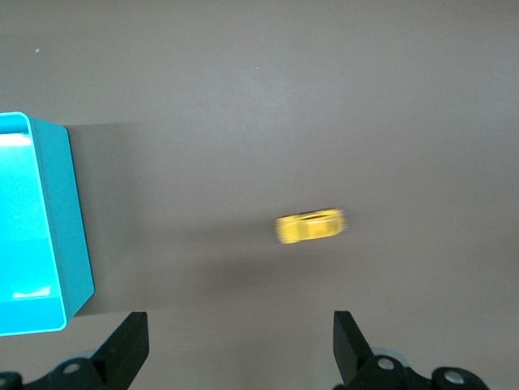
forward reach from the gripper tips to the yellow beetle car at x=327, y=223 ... 36.3 centimeters
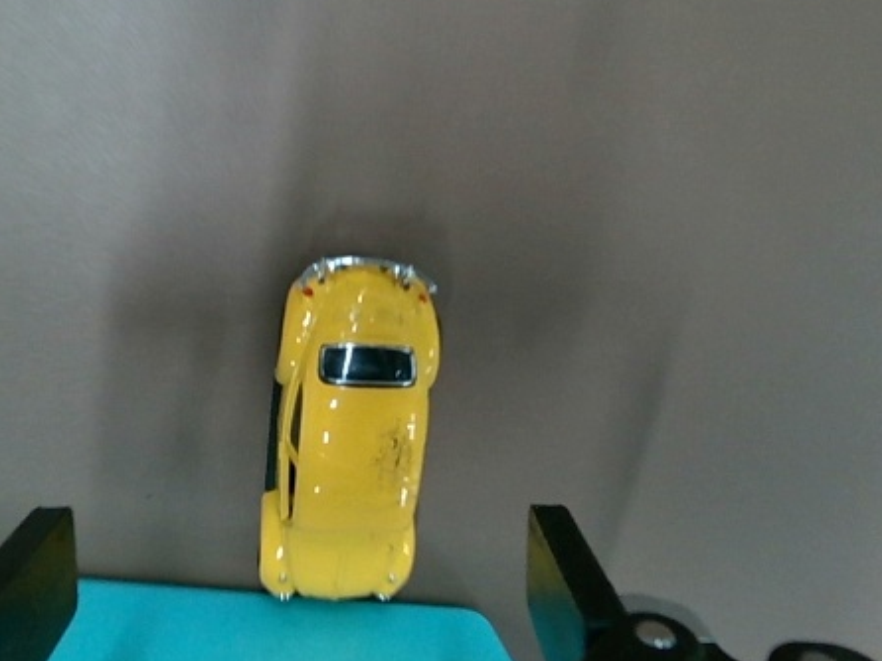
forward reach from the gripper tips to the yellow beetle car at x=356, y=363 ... 3.6 centimeters
